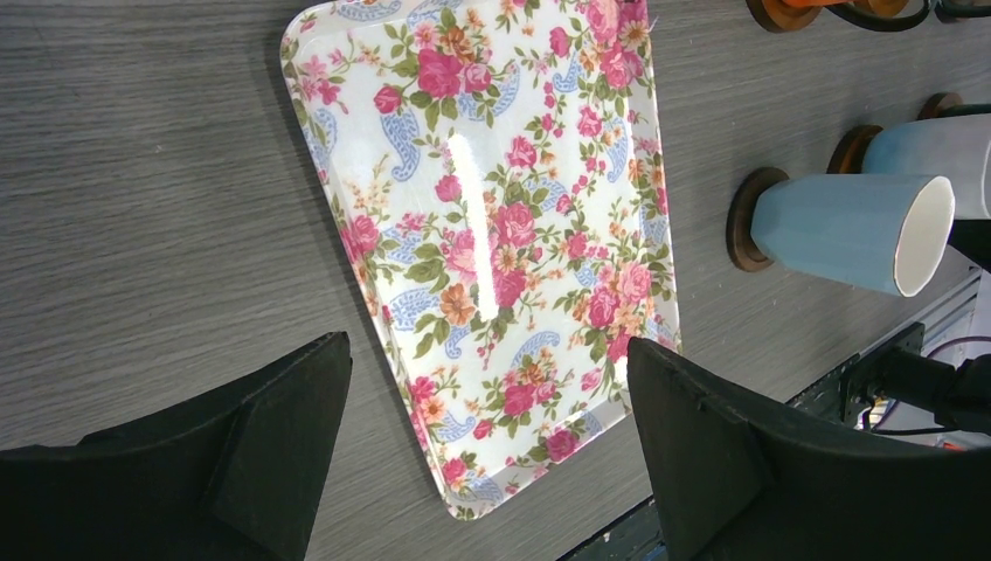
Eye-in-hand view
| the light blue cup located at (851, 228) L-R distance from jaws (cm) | right by 24.7 |
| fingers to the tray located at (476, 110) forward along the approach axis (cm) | 16.3 |
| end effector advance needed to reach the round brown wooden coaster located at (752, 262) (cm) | 21.1 |
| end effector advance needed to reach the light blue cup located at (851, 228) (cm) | 16.7 |
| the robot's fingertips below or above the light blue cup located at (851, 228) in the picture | below |
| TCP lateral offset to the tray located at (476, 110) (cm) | left by 0.8 |
